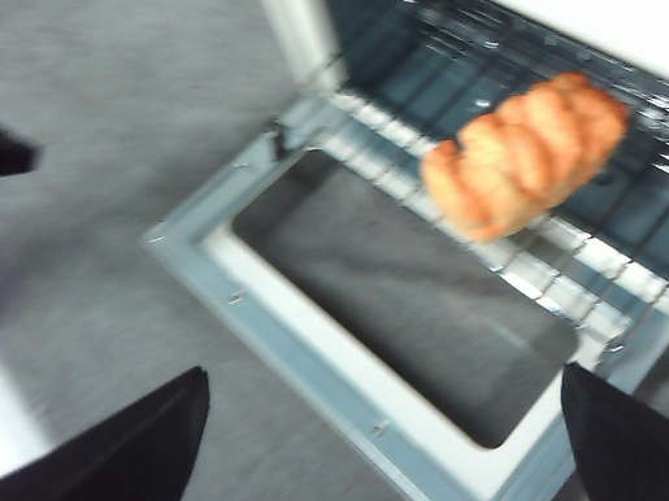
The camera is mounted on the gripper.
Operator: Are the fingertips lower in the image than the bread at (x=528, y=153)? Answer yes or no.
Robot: Yes
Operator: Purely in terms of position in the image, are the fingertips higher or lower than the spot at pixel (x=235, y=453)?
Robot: Higher
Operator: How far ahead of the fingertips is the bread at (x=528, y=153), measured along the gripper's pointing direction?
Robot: 17.8 cm
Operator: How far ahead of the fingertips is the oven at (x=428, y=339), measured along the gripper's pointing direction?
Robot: 22.2 cm
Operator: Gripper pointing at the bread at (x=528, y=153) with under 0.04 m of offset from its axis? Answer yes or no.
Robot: No
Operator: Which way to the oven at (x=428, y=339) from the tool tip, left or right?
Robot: Right
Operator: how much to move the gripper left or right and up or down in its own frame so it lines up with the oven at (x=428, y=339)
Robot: Right by 2.7 cm / down by 12.0 cm
